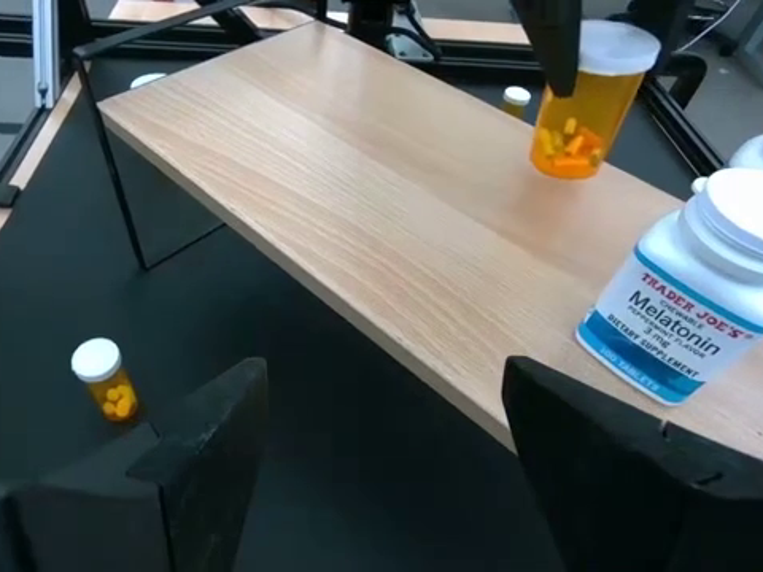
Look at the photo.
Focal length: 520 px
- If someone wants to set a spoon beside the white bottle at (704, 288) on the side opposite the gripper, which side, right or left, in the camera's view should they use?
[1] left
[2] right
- 2
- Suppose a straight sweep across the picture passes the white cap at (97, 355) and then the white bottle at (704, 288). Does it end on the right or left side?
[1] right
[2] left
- 1
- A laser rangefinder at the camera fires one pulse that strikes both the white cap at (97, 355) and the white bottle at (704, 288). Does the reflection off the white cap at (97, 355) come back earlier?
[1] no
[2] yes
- 1
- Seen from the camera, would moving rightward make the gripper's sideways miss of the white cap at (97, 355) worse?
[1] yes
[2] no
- 1
